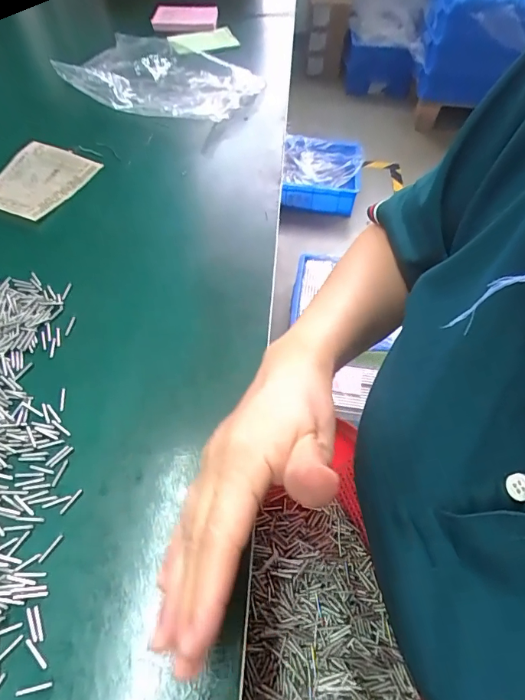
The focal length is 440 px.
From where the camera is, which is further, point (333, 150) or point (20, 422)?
point (333, 150)

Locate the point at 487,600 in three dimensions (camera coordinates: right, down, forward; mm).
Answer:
(95, 106, 185)

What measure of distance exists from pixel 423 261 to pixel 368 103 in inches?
86.73

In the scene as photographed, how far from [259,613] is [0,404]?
24.1 centimetres

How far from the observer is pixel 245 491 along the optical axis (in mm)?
192

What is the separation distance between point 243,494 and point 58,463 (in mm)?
155

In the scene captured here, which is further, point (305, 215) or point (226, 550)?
point (305, 215)

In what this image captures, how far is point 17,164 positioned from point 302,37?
1.960 metres

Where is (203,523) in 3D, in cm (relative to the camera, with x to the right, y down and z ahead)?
(-2.6, 7.6, 19.1)

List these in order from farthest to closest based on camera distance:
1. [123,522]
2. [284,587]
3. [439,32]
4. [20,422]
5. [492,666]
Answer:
1. [439,32]
2. [284,587]
3. [20,422]
4. [123,522]
5. [492,666]

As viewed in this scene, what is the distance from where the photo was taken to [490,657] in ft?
0.587

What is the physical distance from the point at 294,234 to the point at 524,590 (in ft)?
4.513

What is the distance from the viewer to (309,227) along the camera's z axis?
1.511 meters

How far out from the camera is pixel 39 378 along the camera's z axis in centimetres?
32.0

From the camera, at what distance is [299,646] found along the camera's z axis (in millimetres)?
315

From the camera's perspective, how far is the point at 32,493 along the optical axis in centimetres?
27.2

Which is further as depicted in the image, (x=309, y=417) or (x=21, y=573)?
(x=21, y=573)

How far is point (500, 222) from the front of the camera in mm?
203

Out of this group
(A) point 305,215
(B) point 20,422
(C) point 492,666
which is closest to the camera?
(C) point 492,666

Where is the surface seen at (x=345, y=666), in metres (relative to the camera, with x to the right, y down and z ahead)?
(0.060, 0.228, 0.314)

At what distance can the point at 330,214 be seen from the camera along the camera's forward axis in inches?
61.09

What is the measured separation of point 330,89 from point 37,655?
2.901m

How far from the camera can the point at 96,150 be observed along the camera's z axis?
0.484m
